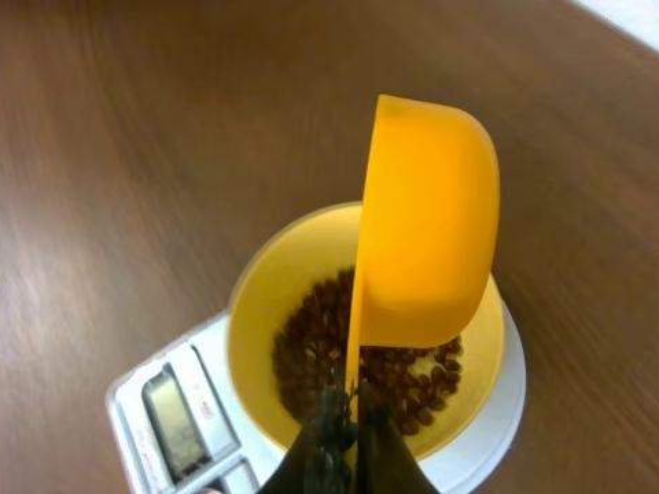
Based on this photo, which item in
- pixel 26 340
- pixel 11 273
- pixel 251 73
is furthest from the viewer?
pixel 251 73

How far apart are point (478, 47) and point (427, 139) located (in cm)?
35.2

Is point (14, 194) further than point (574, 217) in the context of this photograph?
Yes

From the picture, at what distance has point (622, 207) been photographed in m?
0.291

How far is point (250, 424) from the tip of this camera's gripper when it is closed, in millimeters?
164

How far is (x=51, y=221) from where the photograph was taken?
373mm

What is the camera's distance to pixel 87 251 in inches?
13.79

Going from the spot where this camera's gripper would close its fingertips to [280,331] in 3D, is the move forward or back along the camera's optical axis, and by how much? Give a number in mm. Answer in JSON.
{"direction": "forward", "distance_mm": 133}

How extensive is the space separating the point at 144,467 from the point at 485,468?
0.179 meters

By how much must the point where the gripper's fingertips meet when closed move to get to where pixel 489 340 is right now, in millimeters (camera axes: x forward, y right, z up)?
(93, 64, -6)

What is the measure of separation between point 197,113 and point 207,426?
28.0 centimetres

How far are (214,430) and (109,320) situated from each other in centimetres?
12.5

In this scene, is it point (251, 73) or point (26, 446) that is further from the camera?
point (251, 73)

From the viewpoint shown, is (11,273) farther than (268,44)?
No

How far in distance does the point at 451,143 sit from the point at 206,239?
0.264m

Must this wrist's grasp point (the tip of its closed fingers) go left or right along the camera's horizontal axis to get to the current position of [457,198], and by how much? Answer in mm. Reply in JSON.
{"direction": "right", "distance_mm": 23}

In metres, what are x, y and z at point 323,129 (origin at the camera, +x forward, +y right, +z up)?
(0.375, -0.004, 0.098)

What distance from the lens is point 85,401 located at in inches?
11.36

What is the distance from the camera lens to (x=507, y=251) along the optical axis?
11.39 inches

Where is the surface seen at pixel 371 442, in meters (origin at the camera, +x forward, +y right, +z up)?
(0.068, 0.007, -0.030)

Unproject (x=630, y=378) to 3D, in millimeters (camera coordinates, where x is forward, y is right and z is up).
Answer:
(238, 168, -73)

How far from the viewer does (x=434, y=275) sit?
0.096 m

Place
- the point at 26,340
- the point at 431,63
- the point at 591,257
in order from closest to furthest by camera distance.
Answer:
the point at 591,257, the point at 26,340, the point at 431,63

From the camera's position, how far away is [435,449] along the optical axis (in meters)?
0.162

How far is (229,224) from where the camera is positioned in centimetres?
34.0

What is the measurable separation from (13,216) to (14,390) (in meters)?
0.156

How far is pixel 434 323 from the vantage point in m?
0.100
